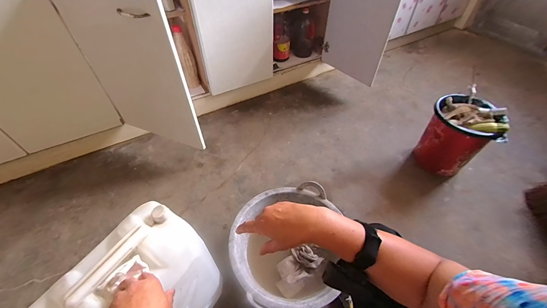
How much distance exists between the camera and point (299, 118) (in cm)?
132.2

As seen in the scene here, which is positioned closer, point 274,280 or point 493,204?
point 274,280

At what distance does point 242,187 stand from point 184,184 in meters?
0.239

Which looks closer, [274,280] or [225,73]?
[274,280]

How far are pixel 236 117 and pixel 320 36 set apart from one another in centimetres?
68.5

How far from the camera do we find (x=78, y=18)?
813mm

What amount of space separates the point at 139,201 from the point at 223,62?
28.64 inches

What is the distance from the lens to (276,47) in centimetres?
137.4

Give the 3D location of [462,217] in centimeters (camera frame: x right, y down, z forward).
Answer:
(76.0, 25.3, 98.8)

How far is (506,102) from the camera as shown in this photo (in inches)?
73.83

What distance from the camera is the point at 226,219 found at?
3.048 ft

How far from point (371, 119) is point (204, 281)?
1.137m

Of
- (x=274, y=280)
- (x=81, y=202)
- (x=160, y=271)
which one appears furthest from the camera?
(x=81, y=202)

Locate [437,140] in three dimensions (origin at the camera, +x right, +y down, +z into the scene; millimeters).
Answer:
(685, -55, 1030)

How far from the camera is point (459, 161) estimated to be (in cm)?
104.5

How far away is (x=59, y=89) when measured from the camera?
3.096 ft

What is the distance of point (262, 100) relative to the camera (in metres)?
1.399

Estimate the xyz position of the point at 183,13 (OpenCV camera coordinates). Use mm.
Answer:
(-397, -620, 1082)

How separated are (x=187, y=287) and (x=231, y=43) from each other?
1026mm

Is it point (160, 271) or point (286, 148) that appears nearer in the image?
point (160, 271)

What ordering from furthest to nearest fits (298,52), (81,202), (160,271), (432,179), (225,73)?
(298,52)
(225,73)
(432,179)
(81,202)
(160,271)

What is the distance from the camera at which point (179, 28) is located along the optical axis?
1.073 metres

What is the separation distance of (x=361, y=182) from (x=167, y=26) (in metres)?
0.910
